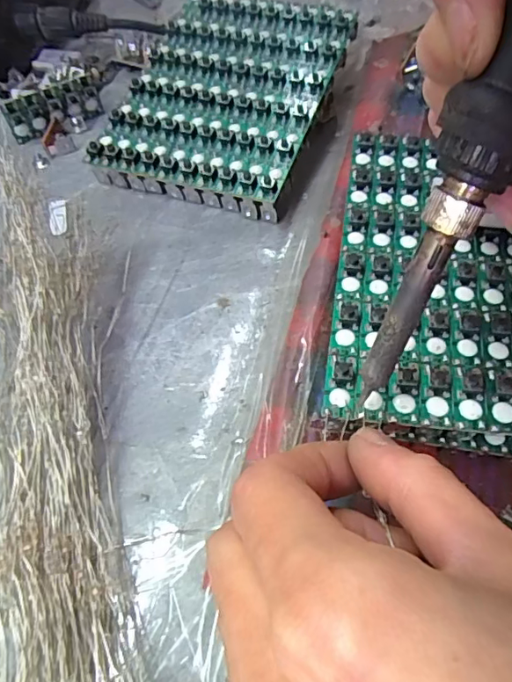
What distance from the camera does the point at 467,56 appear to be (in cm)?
10.3

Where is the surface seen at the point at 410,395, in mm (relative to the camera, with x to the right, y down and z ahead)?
(47, 17, 153)

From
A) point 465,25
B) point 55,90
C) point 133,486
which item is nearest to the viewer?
point 465,25

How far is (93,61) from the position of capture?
330 mm

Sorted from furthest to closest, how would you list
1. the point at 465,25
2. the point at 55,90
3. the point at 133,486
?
the point at 55,90, the point at 133,486, the point at 465,25

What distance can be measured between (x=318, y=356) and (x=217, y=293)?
0.054 metres

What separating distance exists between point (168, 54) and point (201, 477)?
0.217 meters

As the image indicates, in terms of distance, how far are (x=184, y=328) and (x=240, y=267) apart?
0.125ft

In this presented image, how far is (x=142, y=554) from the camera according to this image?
0.166 meters

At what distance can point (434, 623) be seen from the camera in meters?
0.070

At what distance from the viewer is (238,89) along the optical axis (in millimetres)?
270

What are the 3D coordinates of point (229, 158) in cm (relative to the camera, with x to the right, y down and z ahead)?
(-0.9, -8.0, 25.0)

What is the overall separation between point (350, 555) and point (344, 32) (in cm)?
27.5

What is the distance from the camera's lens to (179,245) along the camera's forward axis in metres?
0.244

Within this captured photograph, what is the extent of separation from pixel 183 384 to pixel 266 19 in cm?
20.5

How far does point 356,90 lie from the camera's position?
0.986 ft

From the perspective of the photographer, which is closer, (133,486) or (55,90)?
(133,486)

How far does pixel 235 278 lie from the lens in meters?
0.229

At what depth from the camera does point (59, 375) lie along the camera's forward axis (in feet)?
0.594

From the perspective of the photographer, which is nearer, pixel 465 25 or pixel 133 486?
pixel 465 25

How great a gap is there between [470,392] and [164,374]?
0.361 feet

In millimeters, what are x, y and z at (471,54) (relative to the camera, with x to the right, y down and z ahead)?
(42, -54, 102)
